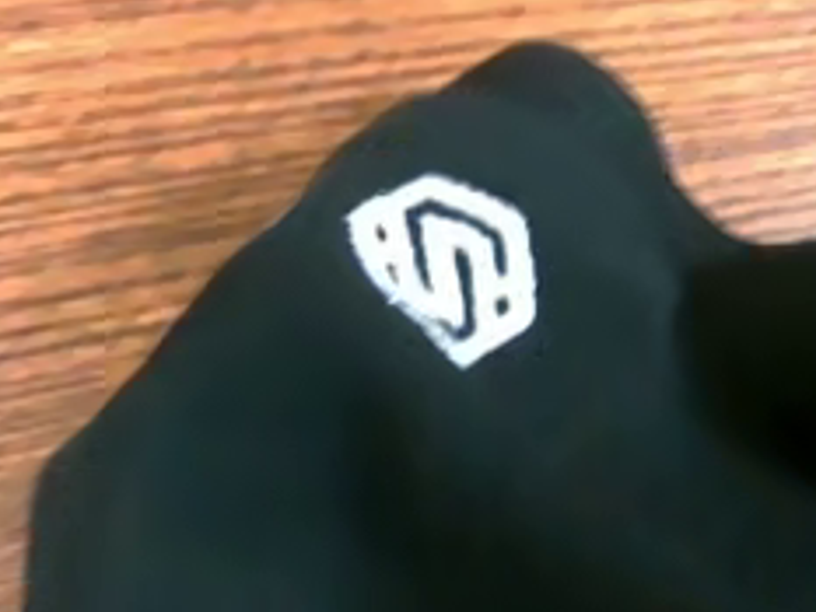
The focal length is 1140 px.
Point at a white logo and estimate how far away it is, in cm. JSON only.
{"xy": [443, 271], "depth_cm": 11.8}
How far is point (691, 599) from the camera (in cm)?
11.8
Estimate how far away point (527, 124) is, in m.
0.13
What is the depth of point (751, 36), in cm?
15.2
